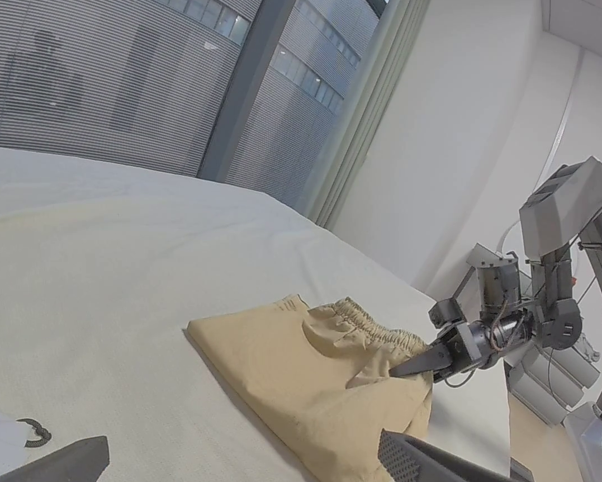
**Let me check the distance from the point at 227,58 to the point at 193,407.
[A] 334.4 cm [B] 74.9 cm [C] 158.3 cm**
[C] 158.3 cm

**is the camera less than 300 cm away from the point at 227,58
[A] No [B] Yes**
[B] Yes

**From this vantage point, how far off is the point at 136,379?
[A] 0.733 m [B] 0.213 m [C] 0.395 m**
[B] 0.213 m

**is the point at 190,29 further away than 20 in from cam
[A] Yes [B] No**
[A] Yes

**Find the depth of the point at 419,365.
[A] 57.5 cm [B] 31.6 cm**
[B] 31.6 cm

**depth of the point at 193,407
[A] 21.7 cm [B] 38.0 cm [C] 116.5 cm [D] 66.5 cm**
[A] 21.7 cm

